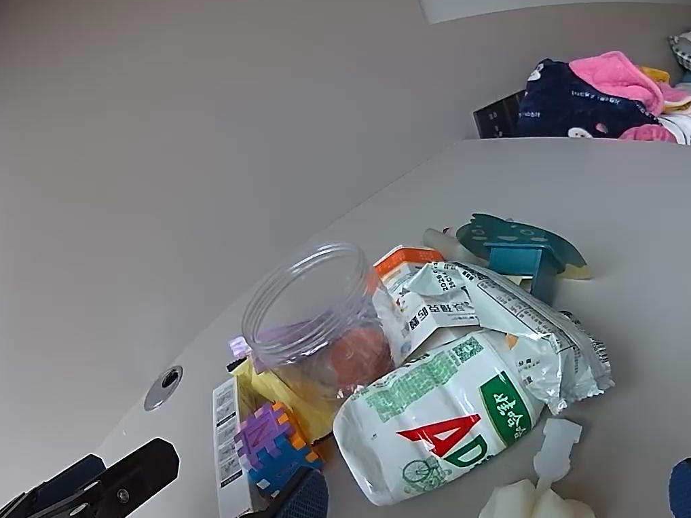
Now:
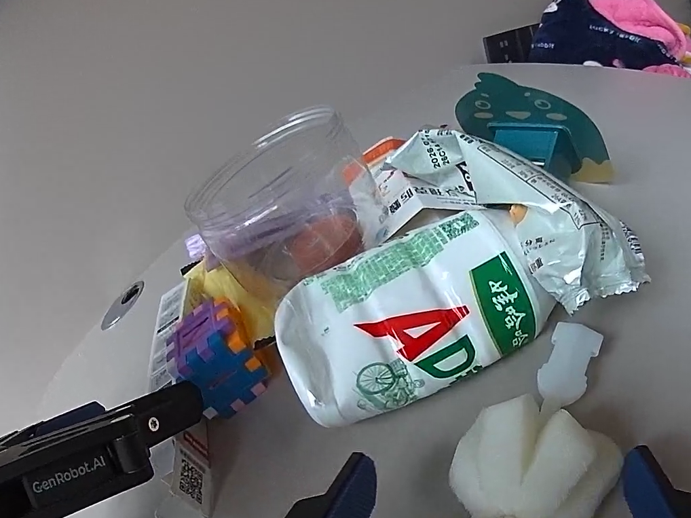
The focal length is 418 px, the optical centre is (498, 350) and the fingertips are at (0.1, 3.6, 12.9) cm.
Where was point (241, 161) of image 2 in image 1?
[279, 285]
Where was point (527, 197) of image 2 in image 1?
[517, 328]
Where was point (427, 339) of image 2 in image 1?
[452, 440]
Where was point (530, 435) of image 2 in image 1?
[528, 507]
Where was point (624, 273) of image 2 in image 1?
[593, 382]
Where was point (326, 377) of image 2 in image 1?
[379, 471]
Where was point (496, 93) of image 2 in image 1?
[488, 225]
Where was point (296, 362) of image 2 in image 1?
[355, 462]
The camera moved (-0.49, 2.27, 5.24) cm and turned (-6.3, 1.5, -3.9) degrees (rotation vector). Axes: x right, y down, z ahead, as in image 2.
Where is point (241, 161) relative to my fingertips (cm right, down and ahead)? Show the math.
Same point in image 1: (279, 285)
Lens distortion: too large to triangulate
Depth ≈ 16.2 cm
Right of the camera ≈ -12.7 cm
Down from the camera ≈ -9.4 cm
Offset = (right, down, depth) − fingertips = (-12.7, -9.4, 16.2) − (0.1, 3.6, 12.9) = (-12.8, -13.0, 3.3) cm
Would closing now pinch that exact spot? no
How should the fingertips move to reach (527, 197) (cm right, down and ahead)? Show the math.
Same point in image 1: (517, 328)
Lens distortion: too large to triangulate
Depth ≈ 13.7 cm
Right of the camera ≈ 1.0 cm
Down from the camera ≈ -5.3 cm
Offset = (right, down, depth) − fingertips = (1.0, -5.3, 13.7) − (0.1, 3.6, 12.9) = (0.9, -8.9, 0.8) cm
Would closing now pinch that exact spot? no
